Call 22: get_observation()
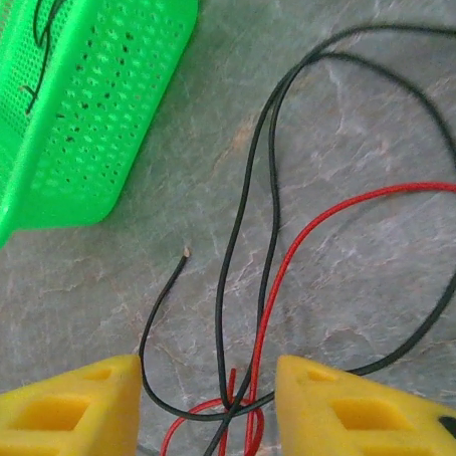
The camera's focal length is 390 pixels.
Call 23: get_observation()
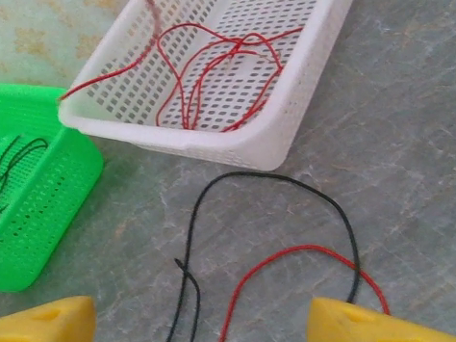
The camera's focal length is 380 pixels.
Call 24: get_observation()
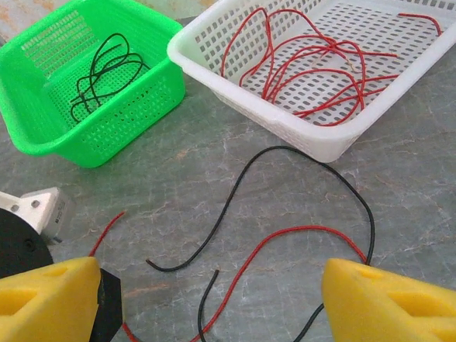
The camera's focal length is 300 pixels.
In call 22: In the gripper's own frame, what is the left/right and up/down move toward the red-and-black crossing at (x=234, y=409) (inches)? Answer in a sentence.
Slide 1 inch right and 4 inches down.

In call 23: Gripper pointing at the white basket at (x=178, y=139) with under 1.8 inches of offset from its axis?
yes

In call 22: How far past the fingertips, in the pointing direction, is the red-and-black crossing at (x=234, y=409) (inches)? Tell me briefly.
Roughly 3 inches ahead of the tips.

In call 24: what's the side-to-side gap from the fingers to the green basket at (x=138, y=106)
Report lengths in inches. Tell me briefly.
Something like 4 inches left.

